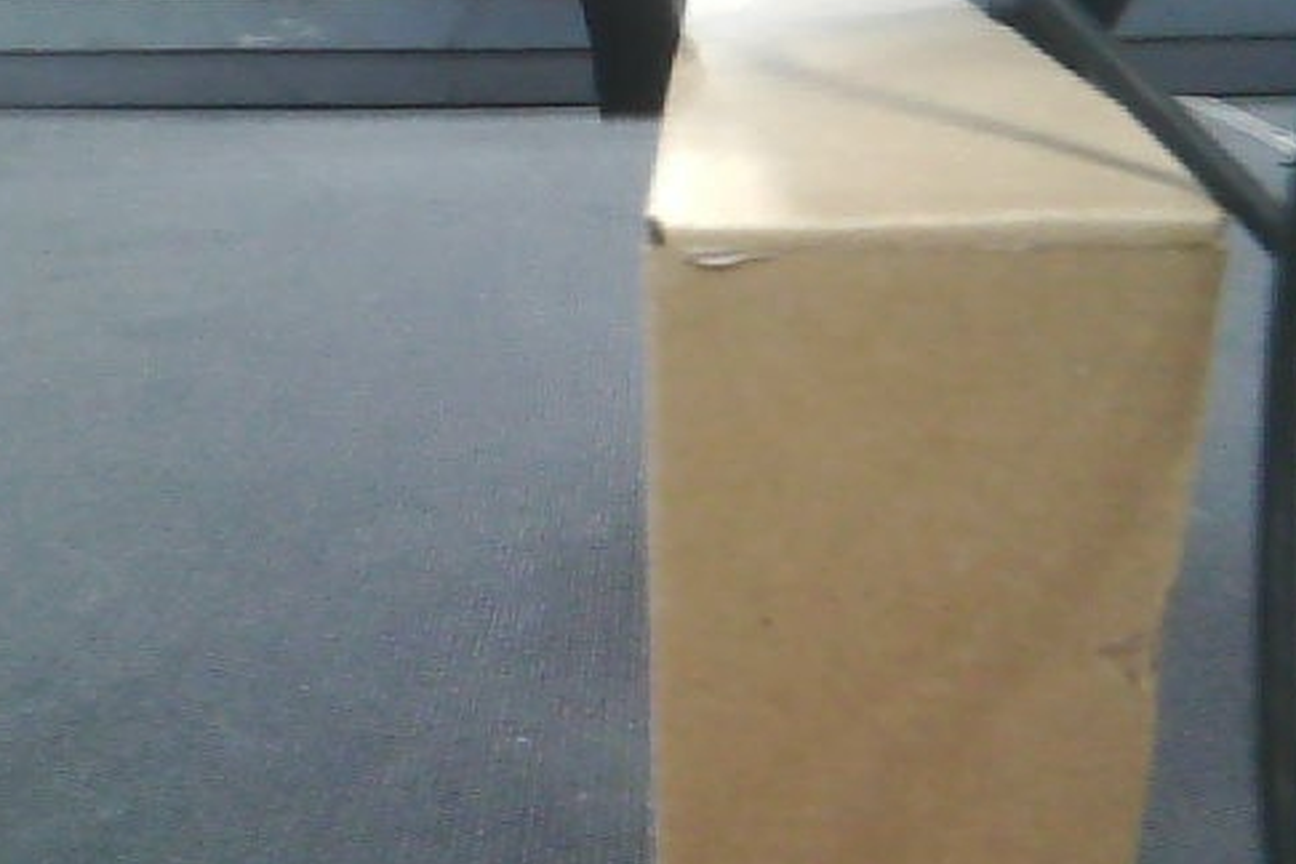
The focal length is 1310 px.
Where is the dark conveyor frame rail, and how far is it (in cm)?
(433, 46), 94.9 cm
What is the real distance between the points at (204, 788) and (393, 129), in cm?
74.7
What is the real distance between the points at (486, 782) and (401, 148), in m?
0.714
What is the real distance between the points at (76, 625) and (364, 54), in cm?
69.2
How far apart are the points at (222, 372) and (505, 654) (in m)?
0.246
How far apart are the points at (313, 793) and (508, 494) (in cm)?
14.8
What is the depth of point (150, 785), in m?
0.289
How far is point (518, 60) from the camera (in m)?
0.950
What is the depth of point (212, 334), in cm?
56.7
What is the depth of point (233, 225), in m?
0.717
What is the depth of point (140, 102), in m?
0.988
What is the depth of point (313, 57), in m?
0.958
